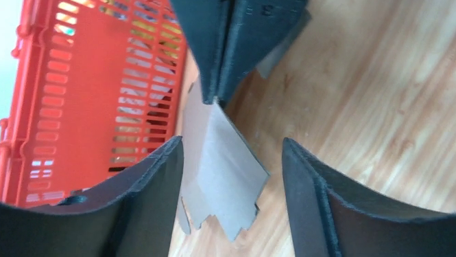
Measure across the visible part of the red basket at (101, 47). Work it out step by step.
Actual size: about 23.3 cm
Opposite edges: (17, 69), (179, 97)
Size in pixels = sqrt((179 - 17)^2 + (97 - 69)^2) = 164 px
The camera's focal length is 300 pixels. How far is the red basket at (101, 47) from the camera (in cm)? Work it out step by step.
Depth = focal length * actual size / size in pixels = 300 * 23.3 / 164 = 42.6 cm
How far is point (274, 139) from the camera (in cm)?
34.3
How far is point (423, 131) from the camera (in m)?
0.225
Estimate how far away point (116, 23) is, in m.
0.439
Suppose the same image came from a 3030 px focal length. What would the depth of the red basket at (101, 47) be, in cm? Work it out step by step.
Depth = focal length * actual size / size in pixels = 3030 * 23.3 / 164 = 430.5 cm
